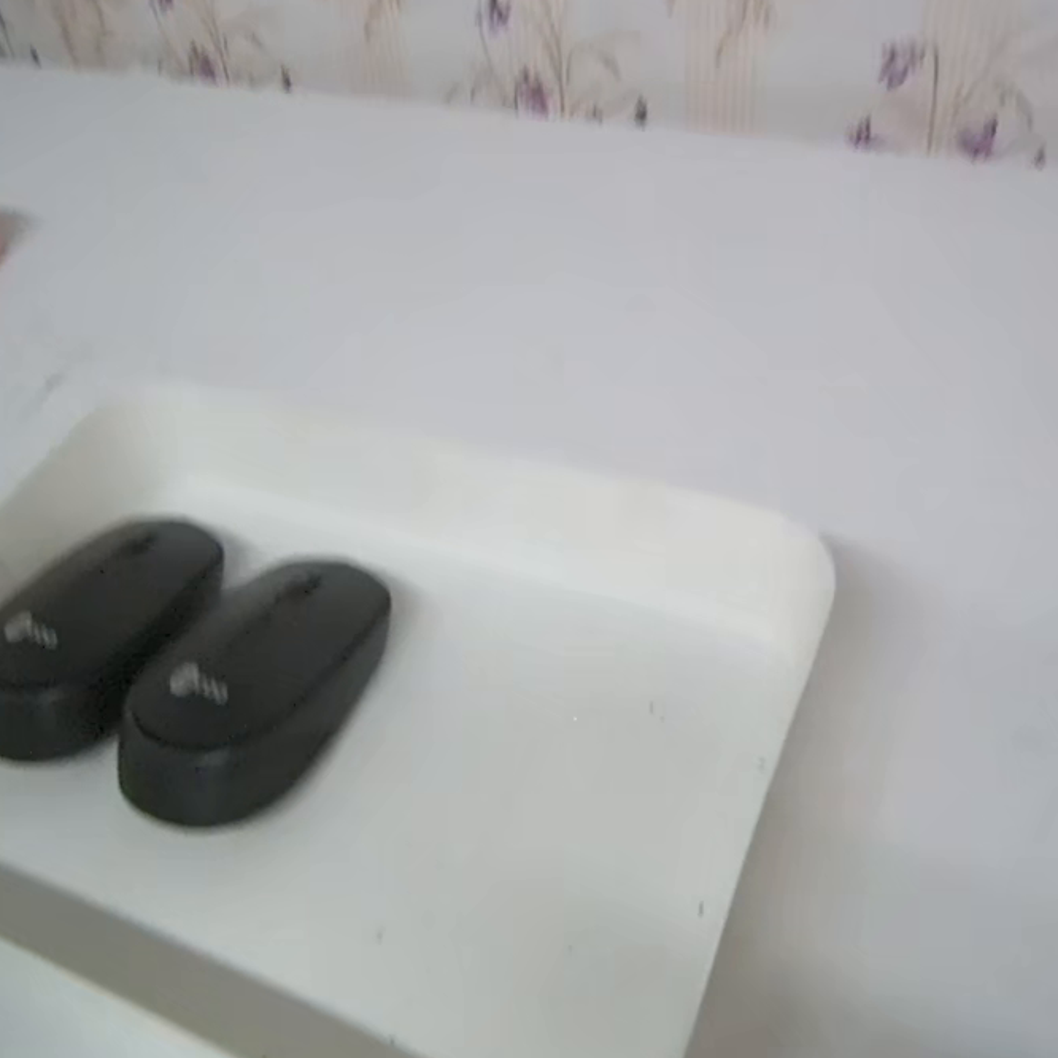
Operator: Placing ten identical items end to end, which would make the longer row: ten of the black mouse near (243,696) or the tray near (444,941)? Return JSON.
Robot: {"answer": "the tray"}
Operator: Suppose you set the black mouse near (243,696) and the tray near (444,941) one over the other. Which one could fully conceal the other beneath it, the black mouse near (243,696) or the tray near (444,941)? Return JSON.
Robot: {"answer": "the tray"}
